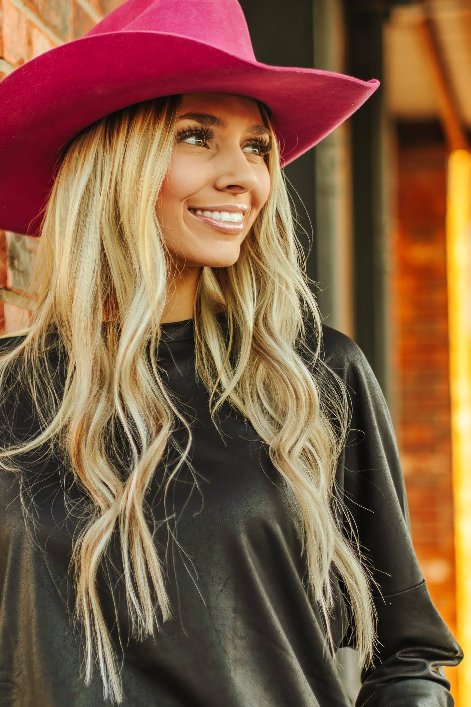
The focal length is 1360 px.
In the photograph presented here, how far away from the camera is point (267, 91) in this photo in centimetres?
159

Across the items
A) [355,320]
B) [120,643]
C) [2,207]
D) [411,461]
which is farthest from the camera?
[411,461]

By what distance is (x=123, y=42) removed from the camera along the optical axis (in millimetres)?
1451

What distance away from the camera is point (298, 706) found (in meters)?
1.38

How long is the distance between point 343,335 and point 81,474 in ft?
1.16

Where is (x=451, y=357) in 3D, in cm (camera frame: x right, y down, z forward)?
(114, 2, 735)

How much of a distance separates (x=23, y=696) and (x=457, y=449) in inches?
240

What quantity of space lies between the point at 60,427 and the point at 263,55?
2708 mm

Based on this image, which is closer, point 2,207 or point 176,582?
point 176,582

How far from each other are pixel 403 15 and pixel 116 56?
4.06 meters

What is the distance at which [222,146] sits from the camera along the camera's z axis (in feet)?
5.14

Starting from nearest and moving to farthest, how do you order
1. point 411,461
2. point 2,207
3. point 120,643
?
point 120,643
point 2,207
point 411,461

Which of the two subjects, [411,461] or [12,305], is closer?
[12,305]

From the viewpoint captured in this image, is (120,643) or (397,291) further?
(397,291)

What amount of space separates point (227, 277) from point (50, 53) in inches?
13.1

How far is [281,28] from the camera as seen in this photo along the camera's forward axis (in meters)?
4.02

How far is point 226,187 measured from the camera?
155 cm

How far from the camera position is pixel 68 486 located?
4.71 ft

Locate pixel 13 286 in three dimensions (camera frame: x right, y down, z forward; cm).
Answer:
(-30, -9, 179)

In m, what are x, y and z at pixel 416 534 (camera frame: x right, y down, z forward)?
(0.93, 0.93, 7.10)

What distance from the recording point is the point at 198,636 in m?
1.37

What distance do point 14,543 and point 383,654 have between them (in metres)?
0.50

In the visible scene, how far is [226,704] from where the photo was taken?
4.38 feet
